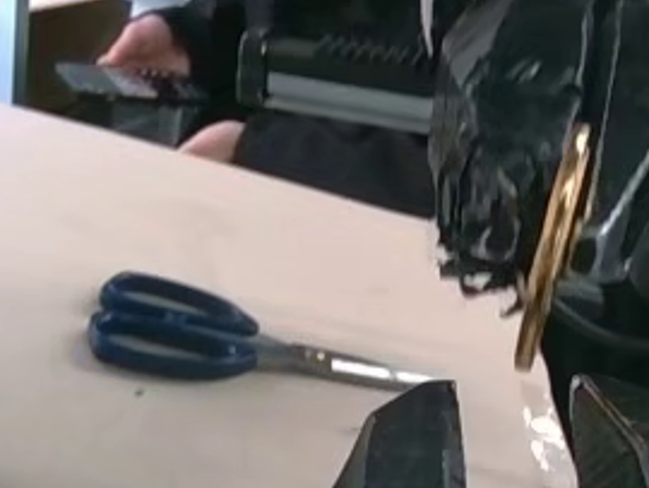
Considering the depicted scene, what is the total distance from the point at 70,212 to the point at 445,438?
493 millimetres

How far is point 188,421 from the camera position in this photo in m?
0.392

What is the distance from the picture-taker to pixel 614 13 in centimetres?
14.8

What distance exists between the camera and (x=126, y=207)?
0.580m

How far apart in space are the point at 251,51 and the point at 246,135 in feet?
2.365

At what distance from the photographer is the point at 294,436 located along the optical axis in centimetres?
40.1

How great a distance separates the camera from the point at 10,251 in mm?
488

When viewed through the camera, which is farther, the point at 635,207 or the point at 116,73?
the point at 116,73

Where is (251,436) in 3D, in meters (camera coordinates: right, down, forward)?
(-0.030, 0.080, 0.393)

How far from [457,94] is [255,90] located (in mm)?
81

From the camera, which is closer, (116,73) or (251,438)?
(251,438)

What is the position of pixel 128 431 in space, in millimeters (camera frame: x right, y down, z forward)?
(-76, 74, 375)

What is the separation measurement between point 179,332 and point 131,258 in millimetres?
96

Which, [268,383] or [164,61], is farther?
[164,61]

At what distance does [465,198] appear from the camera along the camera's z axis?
100mm

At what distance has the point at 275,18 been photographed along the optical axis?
0.953m

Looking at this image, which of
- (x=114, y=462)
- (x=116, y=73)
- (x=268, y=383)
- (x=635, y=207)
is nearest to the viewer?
(x=635, y=207)

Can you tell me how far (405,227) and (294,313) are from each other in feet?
0.785

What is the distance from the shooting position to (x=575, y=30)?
133 mm

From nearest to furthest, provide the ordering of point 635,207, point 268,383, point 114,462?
point 635,207, point 114,462, point 268,383

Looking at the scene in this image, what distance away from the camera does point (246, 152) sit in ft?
2.936

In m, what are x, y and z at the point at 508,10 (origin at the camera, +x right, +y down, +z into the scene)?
(0.027, -0.034, 0.142)
